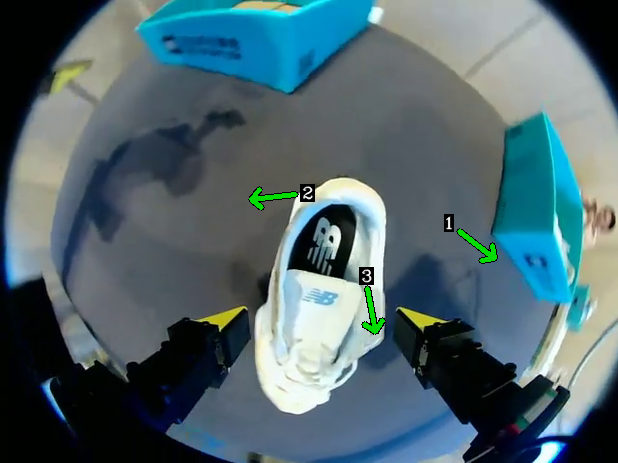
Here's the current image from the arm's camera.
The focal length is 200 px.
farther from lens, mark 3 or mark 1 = mark 1
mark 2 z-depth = 23.7 cm
